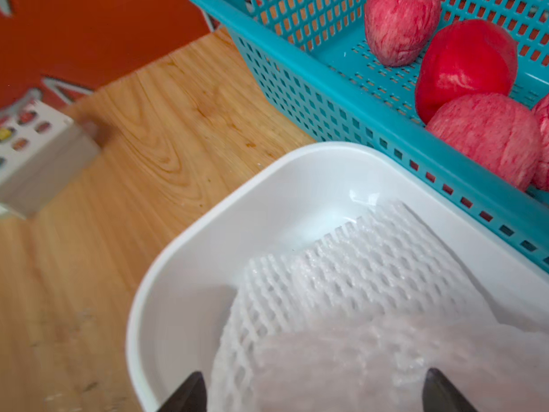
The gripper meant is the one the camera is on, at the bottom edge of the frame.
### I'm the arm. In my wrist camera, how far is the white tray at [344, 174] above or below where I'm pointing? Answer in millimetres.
23 mm up

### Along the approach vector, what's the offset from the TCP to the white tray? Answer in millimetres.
123 mm

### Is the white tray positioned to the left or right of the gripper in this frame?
Right

